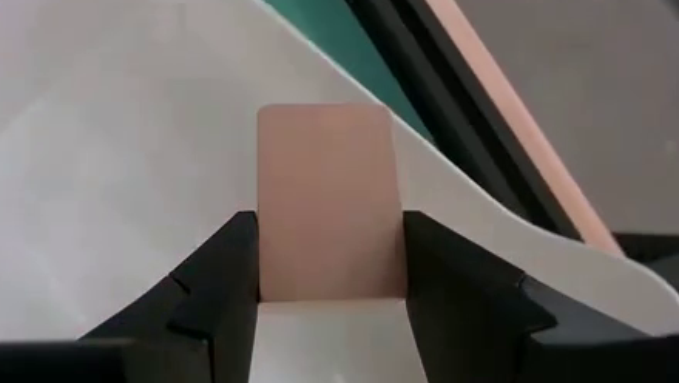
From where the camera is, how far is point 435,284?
0.089 m

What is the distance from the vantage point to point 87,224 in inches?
6.64

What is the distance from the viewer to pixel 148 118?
17.5 cm

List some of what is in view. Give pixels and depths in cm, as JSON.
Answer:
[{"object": "pale tan block", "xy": [327, 201], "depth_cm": 10.7}]

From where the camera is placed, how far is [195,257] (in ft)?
0.268

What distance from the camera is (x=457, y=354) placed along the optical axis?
3.25 inches

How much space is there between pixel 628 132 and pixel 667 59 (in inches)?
8.22

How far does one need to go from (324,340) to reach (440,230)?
96mm

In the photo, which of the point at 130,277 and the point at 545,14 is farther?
the point at 545,14

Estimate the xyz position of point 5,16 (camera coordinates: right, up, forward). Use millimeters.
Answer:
(-92, 48, 128)

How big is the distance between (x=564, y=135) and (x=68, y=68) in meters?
1.115

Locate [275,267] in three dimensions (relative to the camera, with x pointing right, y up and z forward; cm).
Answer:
(-1.3, -1.5, 10.1)

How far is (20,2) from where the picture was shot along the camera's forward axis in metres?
0.128

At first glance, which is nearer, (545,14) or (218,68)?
(218,68)

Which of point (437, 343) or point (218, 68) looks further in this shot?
point (218, 68)

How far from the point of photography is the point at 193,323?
0.204ft

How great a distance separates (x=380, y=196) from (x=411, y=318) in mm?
25

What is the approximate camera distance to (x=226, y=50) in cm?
16.2
